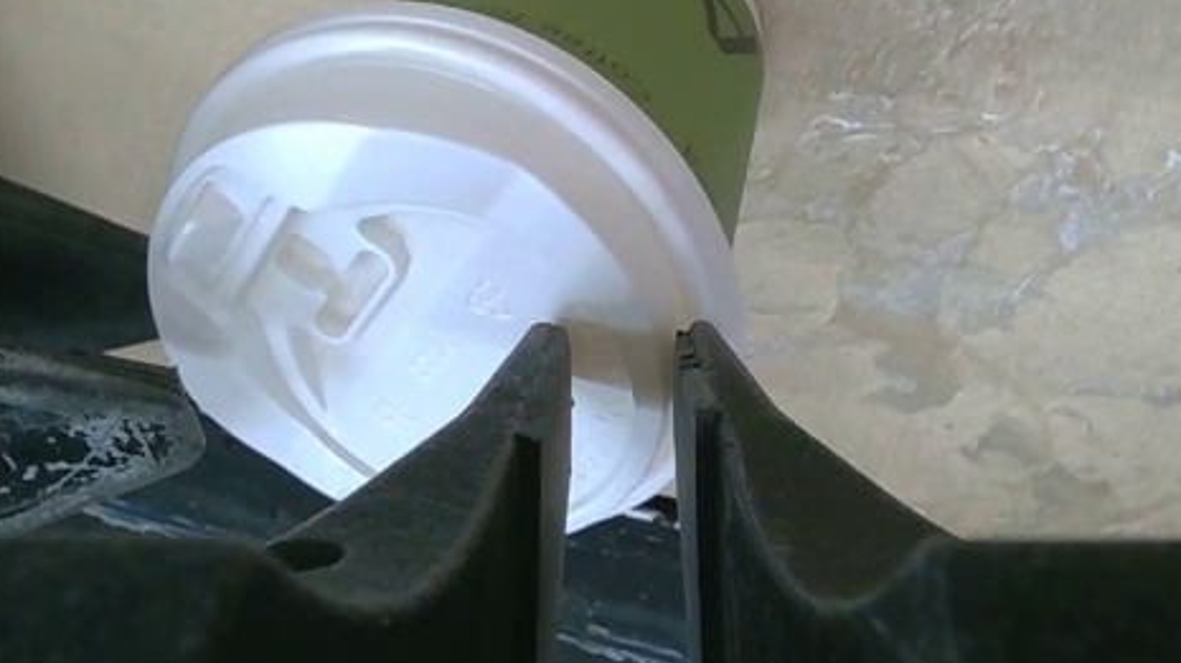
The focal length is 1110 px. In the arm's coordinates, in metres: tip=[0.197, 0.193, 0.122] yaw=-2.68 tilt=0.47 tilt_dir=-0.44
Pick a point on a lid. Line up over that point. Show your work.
Lid: at (400, 252)
Spot straight below the gripper: (620, 343)
Offset right in the image ≈ -0.030 m
Offset up in the image ≈ 0.012 m
Image right, in the arm's axes = (cos(yaw), sin(yaw)) = (cos(-2.68), sin(-2.68)) = (-0.895, -0.445)
Image up, in the arm's axes = (-sin(yaw), cos(yaw)) = (0.445, -0.895)
Move = offset right × image right + offset up × image up = -0.030 × (-0.895, -0.445) + 0.012 × (0.445, -0.895) = (0.032, 0.003) m
New position = tip + move = (0.197, 0.193) + (0.032, 0.003) = (0.229, 0.196) m
Distance to move = √(0.032² + 0.003²) = 0.032 m
Lined up already (within 0.02 m)? 0.032 ≥ 0.02, so no
